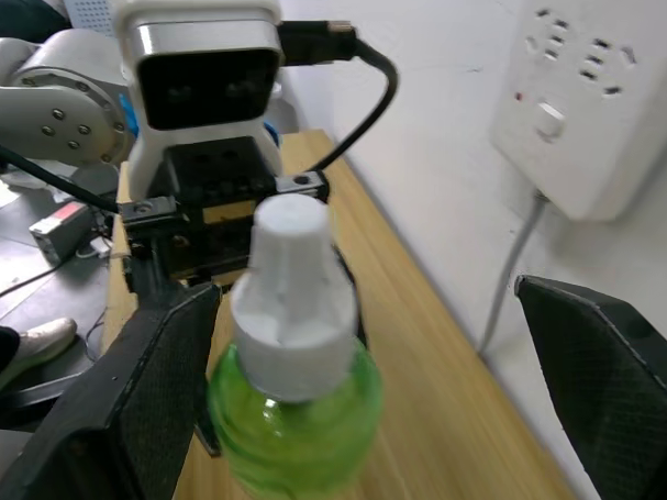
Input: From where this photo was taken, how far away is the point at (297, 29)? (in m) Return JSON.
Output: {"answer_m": 0.139}
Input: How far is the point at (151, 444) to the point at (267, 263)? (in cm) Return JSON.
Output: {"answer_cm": 3.9}
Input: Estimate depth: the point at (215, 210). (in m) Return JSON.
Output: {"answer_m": 0.153}
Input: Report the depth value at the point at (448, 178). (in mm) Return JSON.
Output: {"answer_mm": 359}
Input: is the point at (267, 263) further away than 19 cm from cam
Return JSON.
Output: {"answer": false}
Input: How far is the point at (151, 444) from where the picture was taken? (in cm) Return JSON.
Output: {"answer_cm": 6.6}
